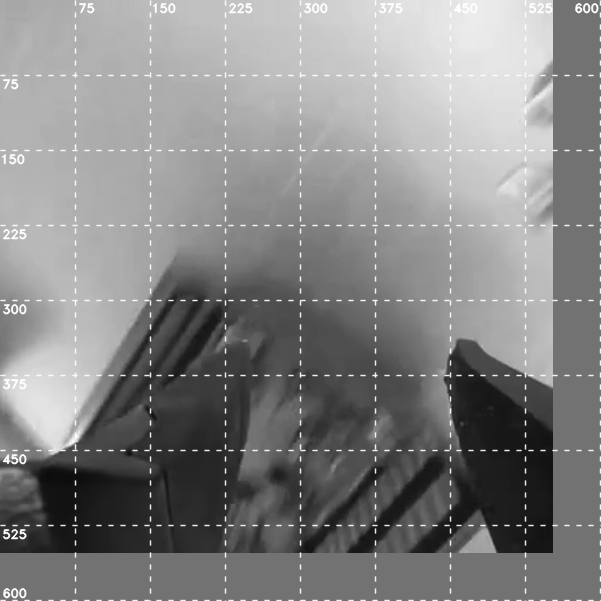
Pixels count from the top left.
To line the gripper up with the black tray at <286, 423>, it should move 0.02 m to the left and 0.07 m down.
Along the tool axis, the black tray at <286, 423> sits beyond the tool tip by 0.07 m.
